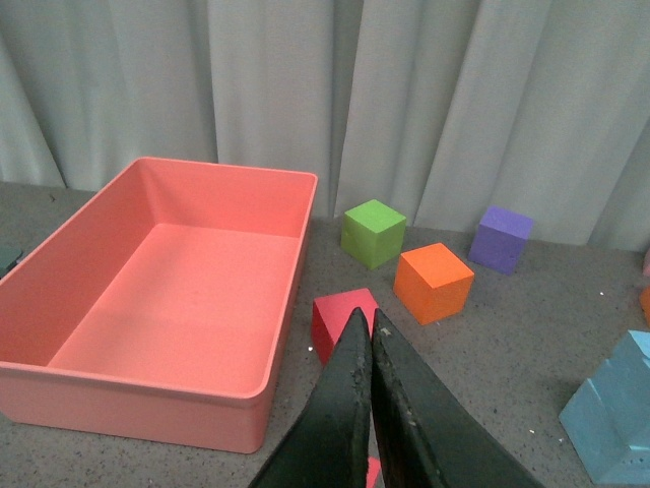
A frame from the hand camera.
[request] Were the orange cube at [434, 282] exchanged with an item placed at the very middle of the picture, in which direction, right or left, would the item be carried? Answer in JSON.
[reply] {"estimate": "right"}
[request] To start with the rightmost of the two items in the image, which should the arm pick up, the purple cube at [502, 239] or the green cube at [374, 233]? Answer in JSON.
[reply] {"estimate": "the purple cube"}
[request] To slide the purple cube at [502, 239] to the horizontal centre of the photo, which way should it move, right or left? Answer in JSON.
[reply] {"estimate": "left"}
